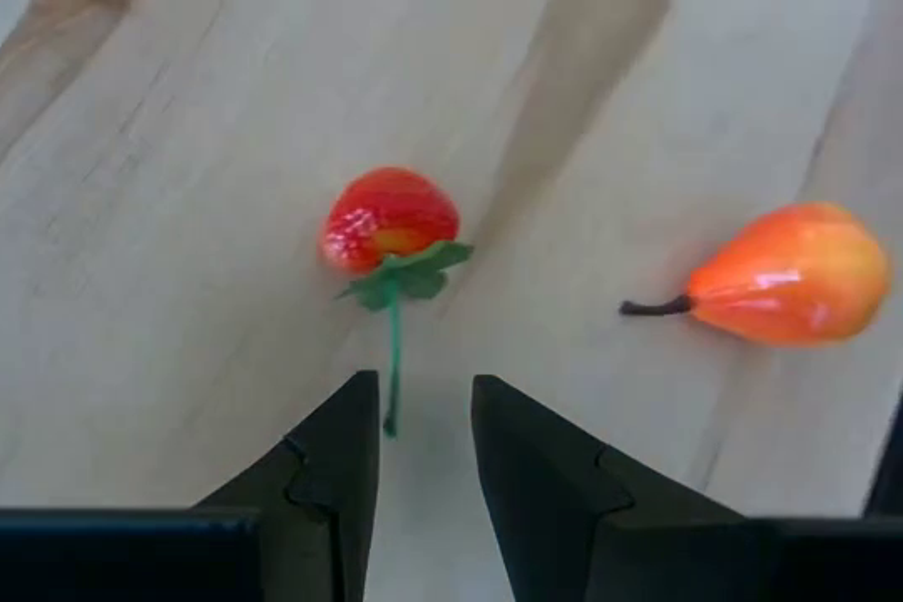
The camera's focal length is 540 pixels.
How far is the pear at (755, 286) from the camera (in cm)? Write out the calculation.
True size ≈ 2.8 cm
Edge pixels: (729, 244), (792, 345)
Apparent size = √((792 − 729)² + (345 − 244)²) = 119 px
Depth = focal length × true size / apparent size = 540 × 2.8 / 119 = 12.7 cm
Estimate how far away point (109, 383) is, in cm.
11.2
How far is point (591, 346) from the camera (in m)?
0.138
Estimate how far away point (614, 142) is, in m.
0.141
